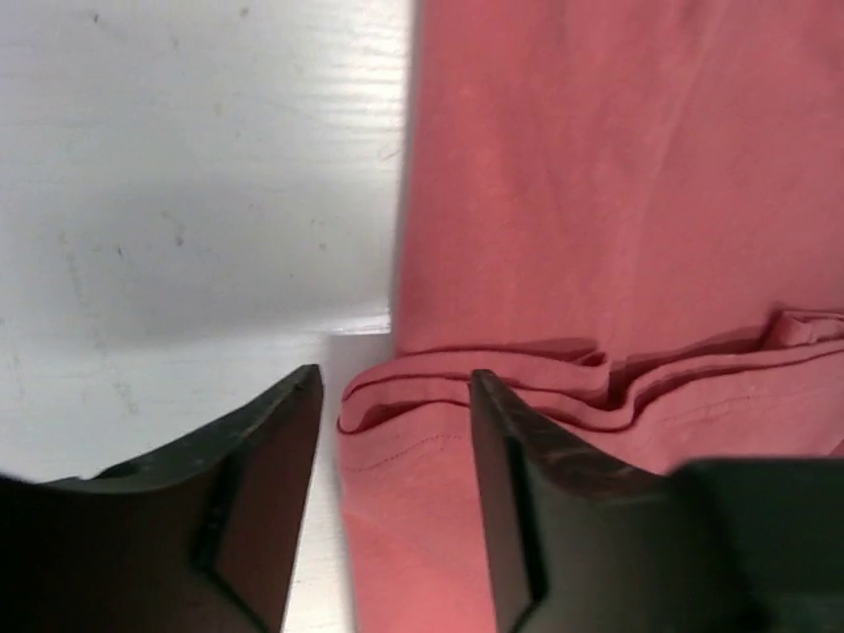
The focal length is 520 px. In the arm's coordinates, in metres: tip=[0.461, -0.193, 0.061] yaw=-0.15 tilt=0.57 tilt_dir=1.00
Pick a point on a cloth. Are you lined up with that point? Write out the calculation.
Cloth: pixel (625, 224)
Spot straight below the gripper: (370, 331)
Error right in the picture ≈ 0.094 m
Error up in the picture ≈ 0.034 m
Picture right, in the arm's axes = (cos(yaw), sin(yaw)) = (cos(-0.15), sin(-0.15)) = (0.989, -0.149)
Picture up, in the arm's axes = (-sin(yaw), cos(yaw)) = (0.149, 0.989)
Move = error right · picture right + error up · picture up = 0.094 · (0.989, -0.149) + 0.034 · (0.149, 0.989) = (0.098, 0.020) m
Target = tip + move = (0.461, -0.193) + (0.098, 0.020) = (0.559, -0.173) m
Length of the move = √(0.098² + 0.020²) = 0.100 m
Lined up (within 0.02 m)? 0.100 ≥ 0.02, so no
